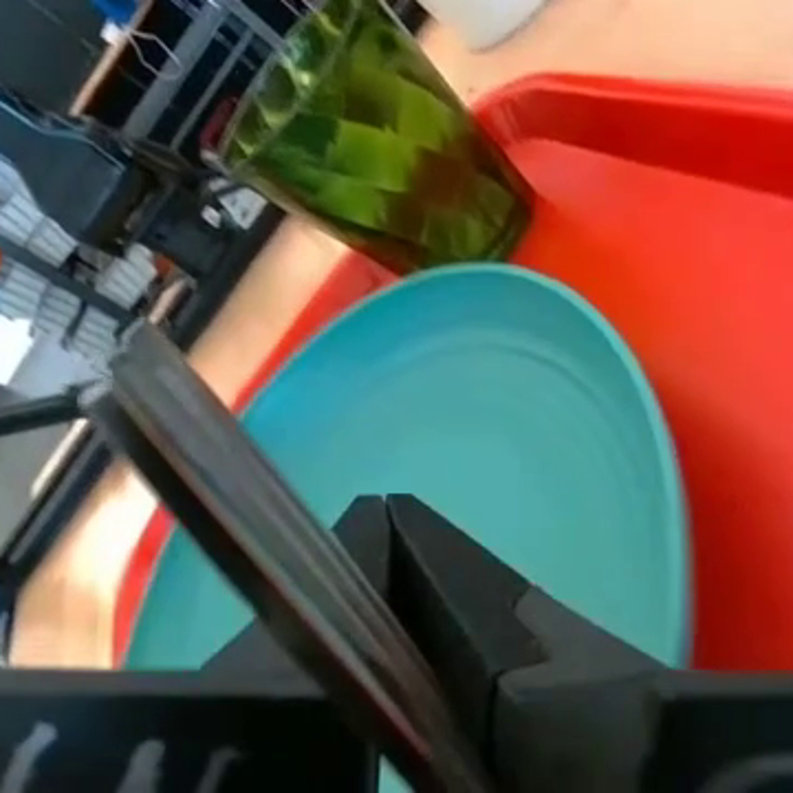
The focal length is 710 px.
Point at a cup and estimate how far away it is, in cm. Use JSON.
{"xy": [353, 139], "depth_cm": 27.2}
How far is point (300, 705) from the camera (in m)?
0.034
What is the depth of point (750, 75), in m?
0.242
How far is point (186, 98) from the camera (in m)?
3.618
